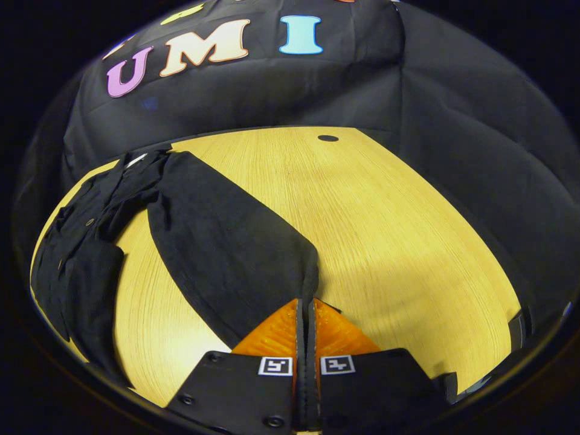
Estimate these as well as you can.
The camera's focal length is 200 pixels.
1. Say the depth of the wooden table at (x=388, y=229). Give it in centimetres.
Roughly 20.7 centimetres
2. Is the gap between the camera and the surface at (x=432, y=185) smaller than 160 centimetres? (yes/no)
Yes
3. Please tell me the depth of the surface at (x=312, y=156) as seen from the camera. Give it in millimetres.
Roughly 363 millimetres
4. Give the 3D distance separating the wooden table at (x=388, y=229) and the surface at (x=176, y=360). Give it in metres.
Roughly 0.256 metres
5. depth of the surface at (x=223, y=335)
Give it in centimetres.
Roughly 11.5 centimetres
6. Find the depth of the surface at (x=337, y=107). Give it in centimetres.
Roughly 68.0 centimetres
